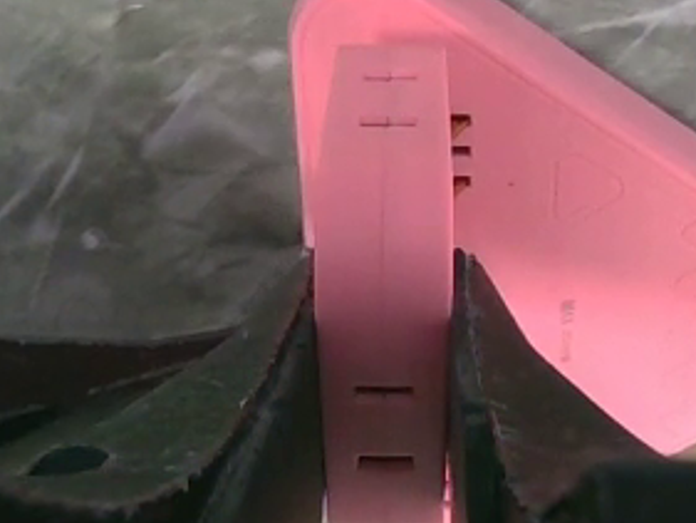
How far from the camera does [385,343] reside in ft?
0.381

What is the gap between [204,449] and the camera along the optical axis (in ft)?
0.264

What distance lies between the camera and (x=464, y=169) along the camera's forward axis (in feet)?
0.600

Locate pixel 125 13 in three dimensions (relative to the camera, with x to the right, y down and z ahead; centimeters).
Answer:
(-4.4, -4.9, 19.3)

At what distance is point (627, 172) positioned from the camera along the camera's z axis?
18.3 cm

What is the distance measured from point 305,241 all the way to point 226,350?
0.391 ft

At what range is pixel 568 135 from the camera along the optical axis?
17.9 cm

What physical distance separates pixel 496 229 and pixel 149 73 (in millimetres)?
77

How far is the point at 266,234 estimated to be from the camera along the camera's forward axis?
22.4cm

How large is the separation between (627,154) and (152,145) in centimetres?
9.8

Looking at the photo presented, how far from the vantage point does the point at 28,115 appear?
202 mm

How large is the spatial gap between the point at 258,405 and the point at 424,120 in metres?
0.060

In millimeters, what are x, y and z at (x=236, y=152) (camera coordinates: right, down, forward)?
(-24, -24, 212)

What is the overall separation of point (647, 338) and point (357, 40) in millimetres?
90

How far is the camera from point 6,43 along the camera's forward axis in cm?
19.3

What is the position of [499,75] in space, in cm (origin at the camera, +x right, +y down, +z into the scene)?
(2.7, -3.4, 17.3)

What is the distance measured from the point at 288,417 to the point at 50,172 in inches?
5.41

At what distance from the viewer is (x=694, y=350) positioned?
0.679 ft
